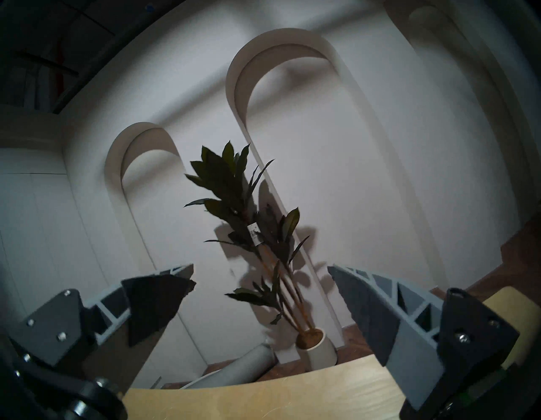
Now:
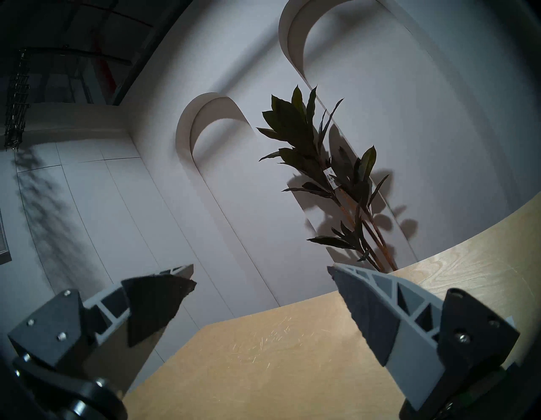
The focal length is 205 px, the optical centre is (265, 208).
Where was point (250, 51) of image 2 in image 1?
[196, 91]
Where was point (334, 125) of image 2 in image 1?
[265, 181]
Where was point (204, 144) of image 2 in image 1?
[135, 172]
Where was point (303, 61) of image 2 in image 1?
[247, 110]
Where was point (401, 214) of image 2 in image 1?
[321, 270]
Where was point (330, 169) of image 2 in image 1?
[254, 224]
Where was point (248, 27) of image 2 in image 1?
[198, 65]
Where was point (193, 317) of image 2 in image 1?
hidden
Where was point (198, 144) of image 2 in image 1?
[130, 171]
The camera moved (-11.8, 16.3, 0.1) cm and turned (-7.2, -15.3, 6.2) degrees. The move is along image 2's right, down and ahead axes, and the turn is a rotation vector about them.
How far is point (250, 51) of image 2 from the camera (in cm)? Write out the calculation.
In image 1: (196, 91)
Lens distortion: too large to triangulate
Estimated depth ≈ 139.0 cm
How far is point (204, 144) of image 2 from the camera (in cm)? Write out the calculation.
In image 1: (135, 172)
Lens distortion: too large to triangulate
Estimated depth ≈ 198.0 cm
